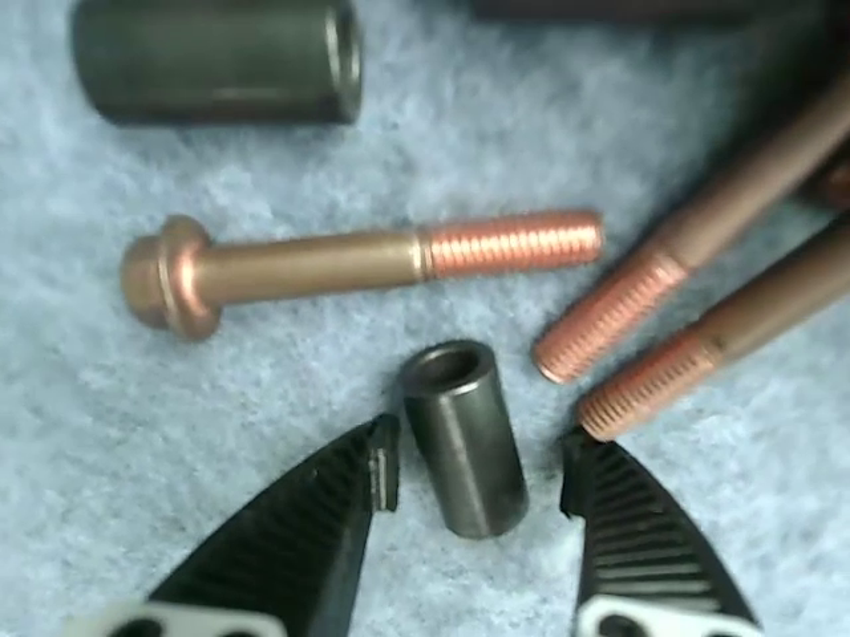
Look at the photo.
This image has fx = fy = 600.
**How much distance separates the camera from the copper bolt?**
9.5 cm.

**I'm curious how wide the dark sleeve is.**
1.7 cm.

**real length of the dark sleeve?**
3.8 cm.

